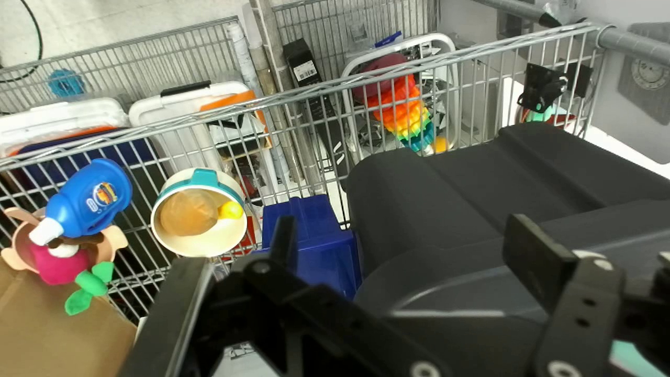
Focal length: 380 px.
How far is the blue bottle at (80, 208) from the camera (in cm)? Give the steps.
True size ~ 6.9 cm
Endpoints: (60, 189), (102, 229)
Size in the image = sqrt((102 - 60)**2 + (229 - 189)**2) = 58 px
Depth = focal length * true size / size in the image = 380 * 6.9 / 58 = 45.2 cm
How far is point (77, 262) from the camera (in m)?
0.524
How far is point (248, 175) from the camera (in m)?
1.046
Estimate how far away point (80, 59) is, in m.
1.066
